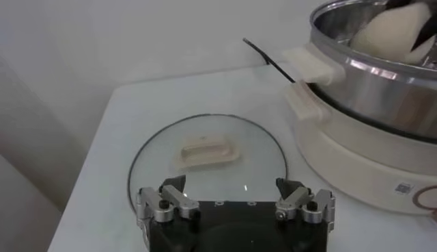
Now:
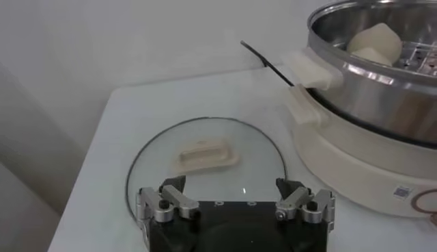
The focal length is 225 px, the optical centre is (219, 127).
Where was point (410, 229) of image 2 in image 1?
[411, 226]
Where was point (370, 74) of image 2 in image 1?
[373, 69]
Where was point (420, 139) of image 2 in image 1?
[422, 134]
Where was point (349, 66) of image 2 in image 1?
[352, 61]
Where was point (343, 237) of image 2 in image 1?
[344, 233]
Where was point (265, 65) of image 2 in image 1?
[267, 62]
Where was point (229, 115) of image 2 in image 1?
[230, 112]
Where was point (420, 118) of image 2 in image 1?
[423, 113]
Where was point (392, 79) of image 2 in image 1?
[395, 74]
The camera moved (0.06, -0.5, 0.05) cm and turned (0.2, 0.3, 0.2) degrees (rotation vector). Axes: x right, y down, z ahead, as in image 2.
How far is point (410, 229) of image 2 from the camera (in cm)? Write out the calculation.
Same point in image 1: (411, 226)
Lens distortion: small
Corrected for the turn = (411, 226) rotated by (-0.2, -0.3, -0.2) degrees = (410, 226)
Shift in y = 226 - 229 = -3 px, too small to triangulate
Depth by eye: about 31.5 cm
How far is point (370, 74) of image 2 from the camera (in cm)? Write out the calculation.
Same point in image 1: (373, 69)
Lens distortion: small
Corrected for the turn = (373, 69) rotated by (-0.2, -0.3, -0.2) degrees = (371, 70)
Shift in y = 70 - 74 = -4 px, too small to triangulate
Depth by eye: about 23.7 cm
